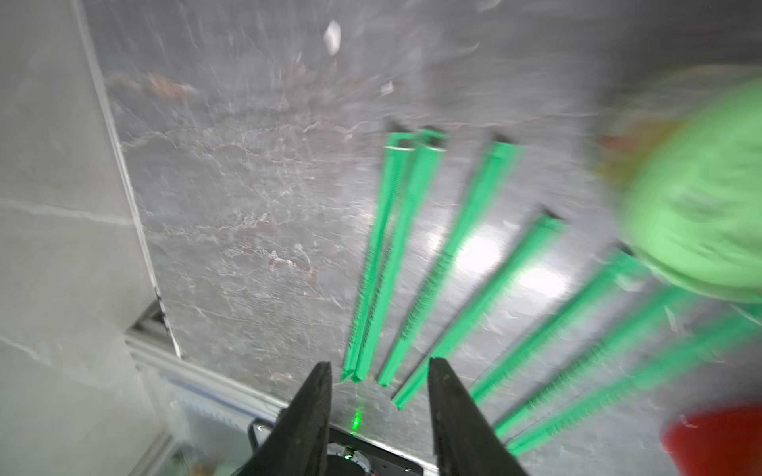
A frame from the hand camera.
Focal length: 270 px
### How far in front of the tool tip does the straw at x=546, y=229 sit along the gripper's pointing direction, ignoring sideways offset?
0.070 m

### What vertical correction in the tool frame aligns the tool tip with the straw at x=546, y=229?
0.020 m up

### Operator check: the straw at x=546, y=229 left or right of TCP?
right

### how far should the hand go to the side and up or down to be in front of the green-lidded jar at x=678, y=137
0.089 m right; 0.074 m up

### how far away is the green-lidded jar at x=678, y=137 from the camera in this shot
0.080 m

